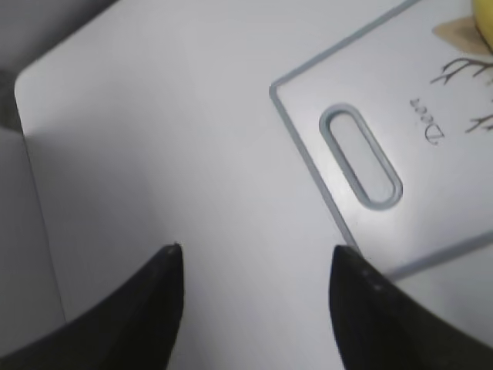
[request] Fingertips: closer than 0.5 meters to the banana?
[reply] Yes
